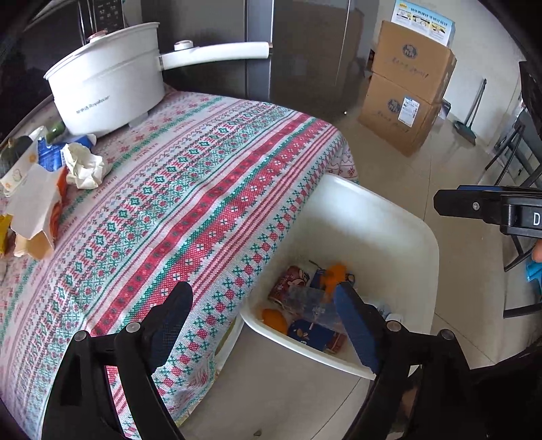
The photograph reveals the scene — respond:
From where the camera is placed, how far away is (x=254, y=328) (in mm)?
166

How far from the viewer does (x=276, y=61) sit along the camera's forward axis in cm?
34.0

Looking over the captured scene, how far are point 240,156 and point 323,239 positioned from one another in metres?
0.229

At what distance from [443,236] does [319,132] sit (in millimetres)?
692

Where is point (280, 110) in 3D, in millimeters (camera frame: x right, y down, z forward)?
(24, -181, 283)

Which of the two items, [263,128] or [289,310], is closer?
[263,128]

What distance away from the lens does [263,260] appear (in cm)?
15.4

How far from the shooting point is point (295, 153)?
0.722 ft

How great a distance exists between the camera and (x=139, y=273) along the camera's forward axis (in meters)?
0.138

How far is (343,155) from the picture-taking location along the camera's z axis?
293mm

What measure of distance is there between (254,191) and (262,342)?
328mm

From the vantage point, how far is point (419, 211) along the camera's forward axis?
2.027ft

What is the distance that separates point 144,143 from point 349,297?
0.968 feet

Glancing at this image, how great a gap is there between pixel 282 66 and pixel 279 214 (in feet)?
1.323

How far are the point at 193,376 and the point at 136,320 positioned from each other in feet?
0.186

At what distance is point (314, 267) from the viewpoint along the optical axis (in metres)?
0.437

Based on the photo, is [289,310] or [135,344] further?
[289,310]

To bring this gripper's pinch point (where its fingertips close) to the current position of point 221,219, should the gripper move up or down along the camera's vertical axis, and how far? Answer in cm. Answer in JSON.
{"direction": "up", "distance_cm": 4.2}

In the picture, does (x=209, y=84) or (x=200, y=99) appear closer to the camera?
(x=200, y=99)

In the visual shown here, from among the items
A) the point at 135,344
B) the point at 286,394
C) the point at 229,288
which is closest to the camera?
the point at 135,344

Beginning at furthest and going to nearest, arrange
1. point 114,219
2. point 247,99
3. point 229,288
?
point 247,99 > point 114,219 > point 229,288

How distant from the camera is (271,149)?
0.730ft

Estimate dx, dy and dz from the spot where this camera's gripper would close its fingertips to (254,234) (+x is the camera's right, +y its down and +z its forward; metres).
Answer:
(-0.008, -0.030, 0.030)

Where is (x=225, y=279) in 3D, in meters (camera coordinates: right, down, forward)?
(-0.027, 0.035, 0.138)

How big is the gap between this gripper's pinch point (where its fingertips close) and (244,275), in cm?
1.9

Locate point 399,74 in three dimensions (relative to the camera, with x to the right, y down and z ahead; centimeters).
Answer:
(58.8, -67.2, 57.4)

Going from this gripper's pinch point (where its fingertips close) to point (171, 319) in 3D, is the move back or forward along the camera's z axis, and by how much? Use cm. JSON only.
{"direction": "back", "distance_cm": 5.3}
